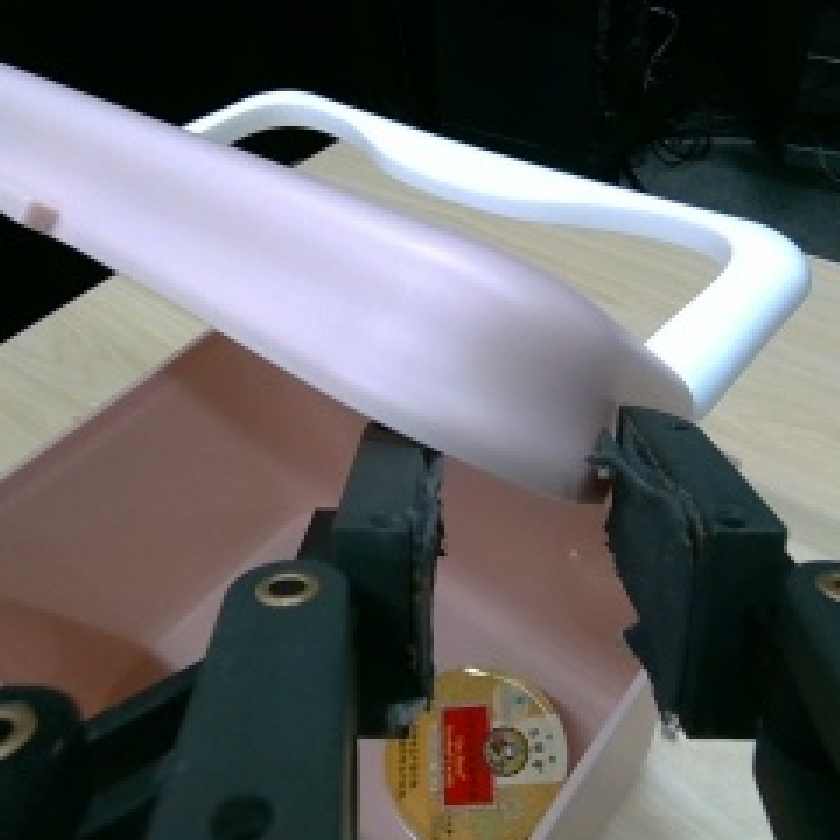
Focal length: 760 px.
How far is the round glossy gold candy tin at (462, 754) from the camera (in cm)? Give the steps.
Physical size ≈ 6.7 cm
Opposite edges: (386, 754), (565, 754)
Size in the image = 565 - 386 = 179 px
Distance = focal length · physical size / size in the image = 760 · 6.7 / 179 = 28.4 cm
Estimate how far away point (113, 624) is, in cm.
32.4
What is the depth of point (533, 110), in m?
1.66
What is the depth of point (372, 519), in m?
0.07
